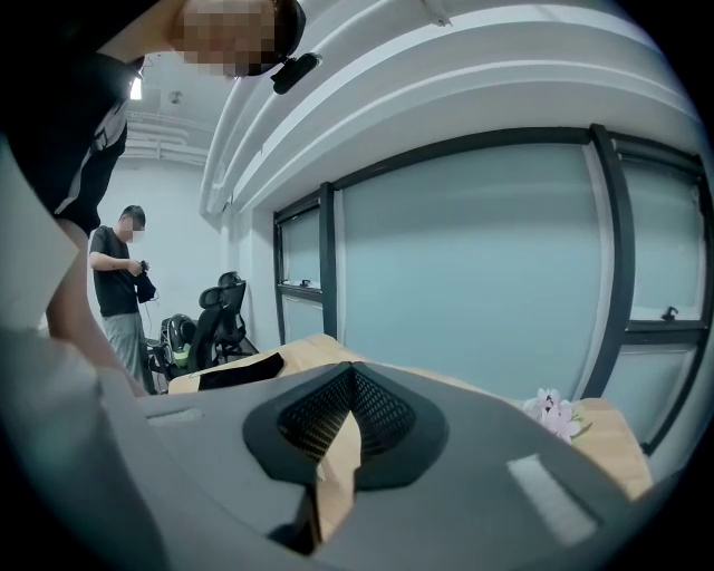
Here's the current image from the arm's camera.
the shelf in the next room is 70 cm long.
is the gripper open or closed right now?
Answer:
it looks closed, with the jaws meeting at the tip.
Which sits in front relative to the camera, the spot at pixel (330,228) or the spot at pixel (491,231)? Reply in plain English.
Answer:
The spot at pixel (491,231) is nearer the lens.
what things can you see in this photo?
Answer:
two people, office chairs, a table, flowers, frosted windows, ceiling pipes, a gripper
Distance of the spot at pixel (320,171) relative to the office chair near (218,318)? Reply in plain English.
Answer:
They're about 133.8 centimetres apart.
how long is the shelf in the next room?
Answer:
70 cm
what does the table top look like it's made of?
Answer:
it looks like light-coloured wood.
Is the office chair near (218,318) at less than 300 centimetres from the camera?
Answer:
yes
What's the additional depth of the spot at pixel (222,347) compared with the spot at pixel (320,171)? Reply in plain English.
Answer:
I'd say 55.8 centimetres.
